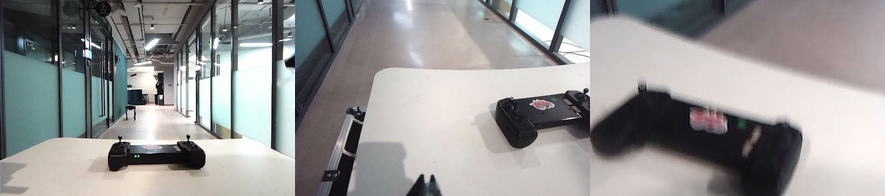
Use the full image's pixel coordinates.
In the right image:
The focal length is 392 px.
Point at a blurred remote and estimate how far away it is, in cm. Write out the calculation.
Location: (703, 142)
Edge pixels: (610, 111), (793, 172)
Size in the image = sqrt((793 - 610)^2 + (172 - 111)^2) = 193 px
True size ≈ 21.5 cm
Depth = focal length * true size / size in the image = 392 * 21.5 / 193 = 43.7 cm
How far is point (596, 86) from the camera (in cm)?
55.2
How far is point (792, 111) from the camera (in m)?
0.53
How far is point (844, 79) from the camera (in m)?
2.06
